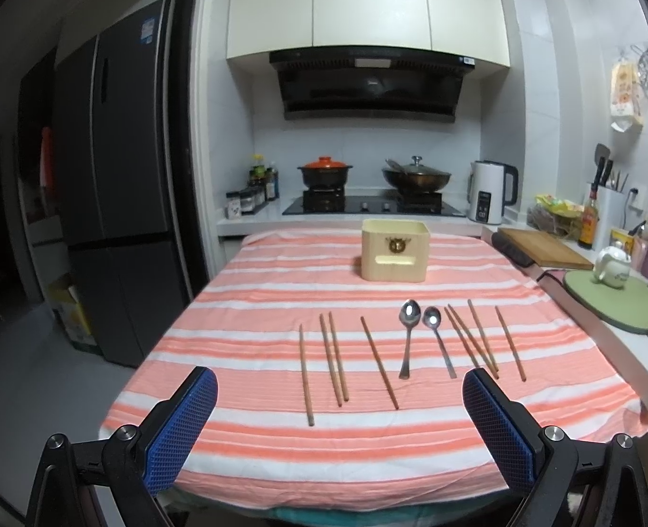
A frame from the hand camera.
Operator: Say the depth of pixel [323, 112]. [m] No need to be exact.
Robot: about 1.43 m
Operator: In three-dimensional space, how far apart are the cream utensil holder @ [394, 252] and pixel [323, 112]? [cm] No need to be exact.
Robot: about 111 cm
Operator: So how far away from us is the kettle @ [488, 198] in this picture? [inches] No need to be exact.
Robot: about 38 in
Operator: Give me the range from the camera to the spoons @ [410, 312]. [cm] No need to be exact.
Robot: about 53 cm
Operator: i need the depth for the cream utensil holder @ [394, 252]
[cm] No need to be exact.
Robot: about 67 cm
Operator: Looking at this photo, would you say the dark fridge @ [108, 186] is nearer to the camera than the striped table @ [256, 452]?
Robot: no
